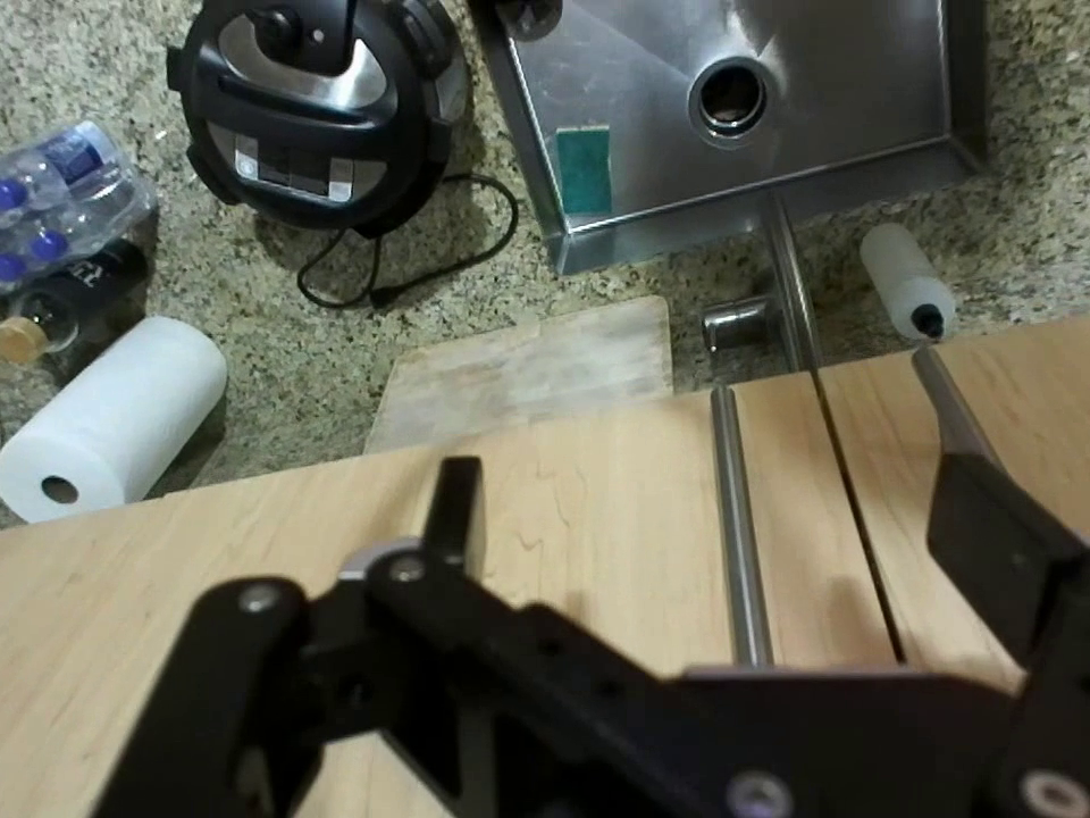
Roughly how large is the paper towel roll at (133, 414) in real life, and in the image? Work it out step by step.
Physical size ≈ 31.5 cm
Edge pixels: (23, 518), (211, 342)
Size in pixels = √((211 − 23)² + (518 − 342)²) = 258 px
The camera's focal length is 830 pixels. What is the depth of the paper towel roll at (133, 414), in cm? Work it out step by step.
Depth = focal length × physical size / size in pixels = 830 × 31.5 / 258 = 101.3 cm
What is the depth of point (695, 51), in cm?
105.2
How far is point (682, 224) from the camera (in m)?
1.103
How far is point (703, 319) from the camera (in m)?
1.021
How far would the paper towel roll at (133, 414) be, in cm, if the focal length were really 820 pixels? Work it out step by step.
Depth = focal length × physical size / size in pixels = 820 × 31.5 / 258 = 100.1 cm
